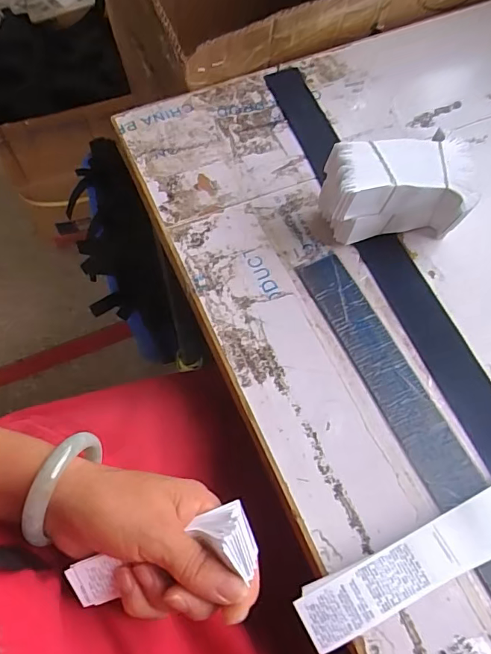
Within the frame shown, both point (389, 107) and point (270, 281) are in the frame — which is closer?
point (270, 281)

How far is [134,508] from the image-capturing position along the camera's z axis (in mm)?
247

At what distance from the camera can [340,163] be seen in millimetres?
364

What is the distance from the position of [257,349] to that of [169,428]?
0.328 ft

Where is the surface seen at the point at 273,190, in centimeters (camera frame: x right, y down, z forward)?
(2.5, -12.7, 44.4)

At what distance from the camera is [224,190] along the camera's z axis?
44.1 cm

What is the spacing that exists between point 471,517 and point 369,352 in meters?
0.130

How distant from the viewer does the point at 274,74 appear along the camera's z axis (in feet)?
1.677

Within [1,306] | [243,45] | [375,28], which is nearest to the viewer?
[243,45]

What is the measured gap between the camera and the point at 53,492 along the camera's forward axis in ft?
0.841

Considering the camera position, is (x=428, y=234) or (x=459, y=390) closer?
(x=459, y=390)

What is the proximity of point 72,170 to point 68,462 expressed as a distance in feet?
3.061

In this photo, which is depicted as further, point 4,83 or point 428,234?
point 4,83

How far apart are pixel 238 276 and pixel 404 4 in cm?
37.1

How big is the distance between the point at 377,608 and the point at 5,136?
1056mm

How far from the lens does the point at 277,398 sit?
357mm

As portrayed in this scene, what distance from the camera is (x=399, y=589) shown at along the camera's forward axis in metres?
0.283

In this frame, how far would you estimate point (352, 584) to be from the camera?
0.926ft

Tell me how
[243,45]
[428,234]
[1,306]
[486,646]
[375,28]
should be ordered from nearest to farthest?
[486,646]
[428,234]
[243,45]
[375,28]
[1,306]

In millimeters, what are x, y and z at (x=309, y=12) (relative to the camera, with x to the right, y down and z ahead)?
(61, -307, 473)

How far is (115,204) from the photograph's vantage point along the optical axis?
0.950 metres

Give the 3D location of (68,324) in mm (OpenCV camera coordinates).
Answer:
(-457, -6, 1187)

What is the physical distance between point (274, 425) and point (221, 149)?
276mm
